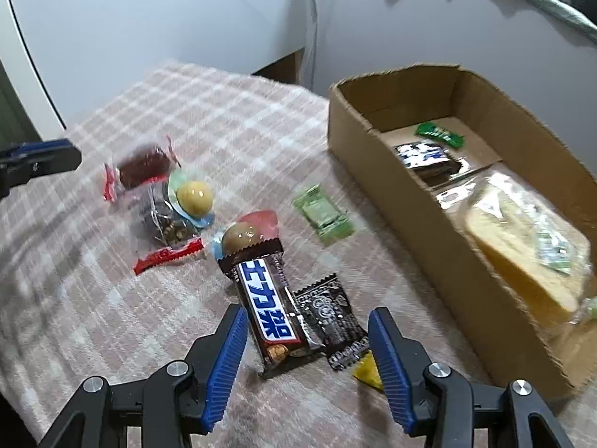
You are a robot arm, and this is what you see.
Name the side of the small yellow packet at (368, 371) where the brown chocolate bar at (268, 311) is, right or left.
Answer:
left
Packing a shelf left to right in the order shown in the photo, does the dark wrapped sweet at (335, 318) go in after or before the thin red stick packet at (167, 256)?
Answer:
after
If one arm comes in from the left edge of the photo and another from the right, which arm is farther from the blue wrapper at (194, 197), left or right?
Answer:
right
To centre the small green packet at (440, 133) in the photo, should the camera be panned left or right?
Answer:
right
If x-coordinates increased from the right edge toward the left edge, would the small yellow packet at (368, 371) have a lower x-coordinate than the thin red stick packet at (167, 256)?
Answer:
yes
